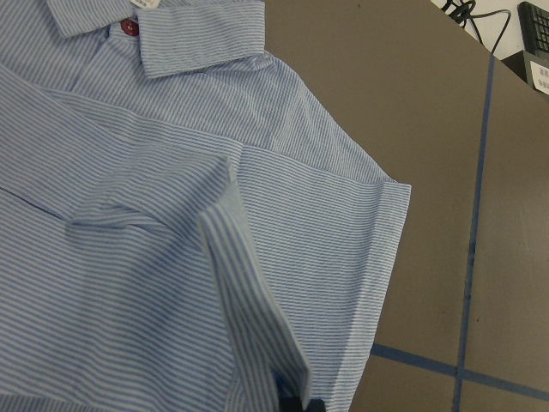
Query: The surface at 280,169 nearer to the lens than the surface at 194,272? True or false?
Result: False.
